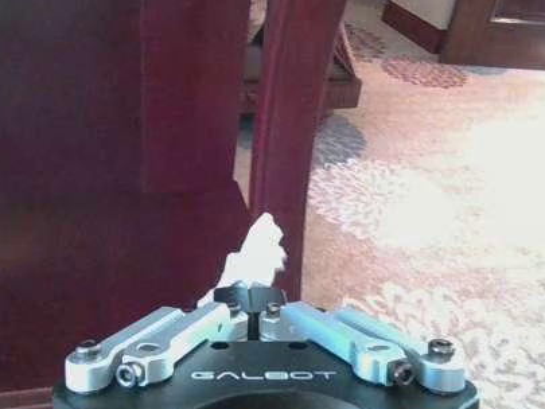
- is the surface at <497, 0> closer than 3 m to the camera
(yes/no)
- Yes
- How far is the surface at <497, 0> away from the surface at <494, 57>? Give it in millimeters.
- 213 mm
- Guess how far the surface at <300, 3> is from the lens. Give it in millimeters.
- 500 mm
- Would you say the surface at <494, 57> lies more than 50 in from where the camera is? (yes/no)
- Yes
